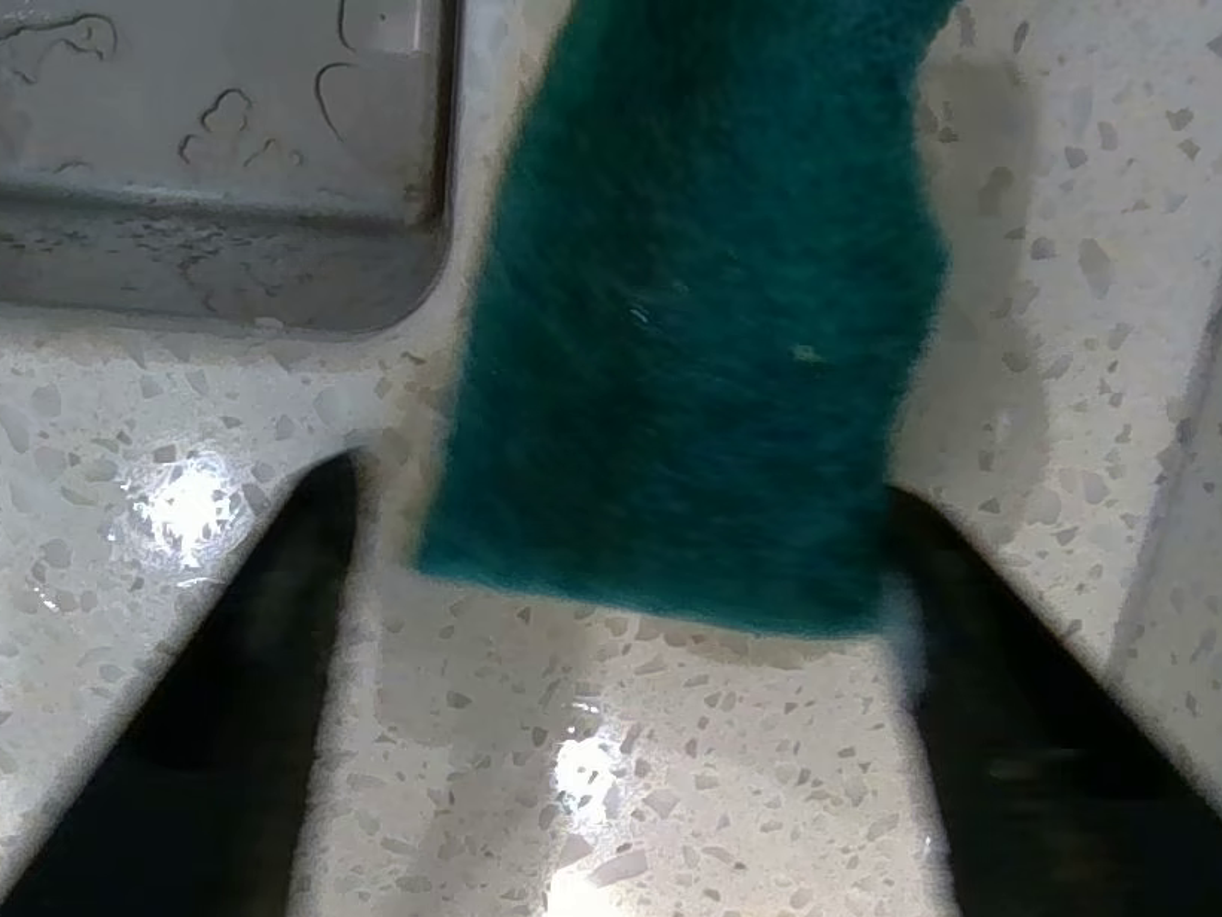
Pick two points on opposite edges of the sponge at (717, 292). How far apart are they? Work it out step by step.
Physical size ≈ 5.0 cm
Endpoints: (487, 251), (928, 330)
Size in pixels = √((928 − 487)² + (330 − 251)²) = 448 px
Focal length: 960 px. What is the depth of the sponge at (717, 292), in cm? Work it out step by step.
Distance from the camera = focal length × physical size ÷ size in pixels = 960 × 5.0 ÷ 448 = 10.7 cm
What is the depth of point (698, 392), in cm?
10.7
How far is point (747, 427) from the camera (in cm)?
10.8
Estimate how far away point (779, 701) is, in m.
0.14
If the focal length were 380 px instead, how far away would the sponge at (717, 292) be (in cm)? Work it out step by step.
Distance from the camera = focal length × physical size ÷ size in pixels = 380 × 5.0 ÷ 448 = 4.2 cm
